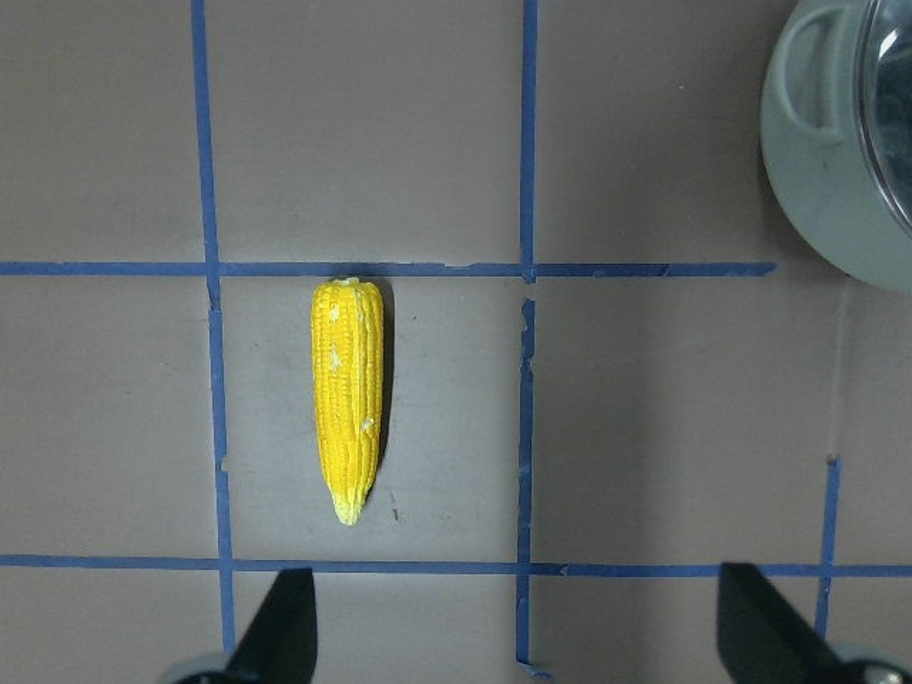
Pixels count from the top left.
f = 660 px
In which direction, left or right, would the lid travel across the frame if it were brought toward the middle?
left
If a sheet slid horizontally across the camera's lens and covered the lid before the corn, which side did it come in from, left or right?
right
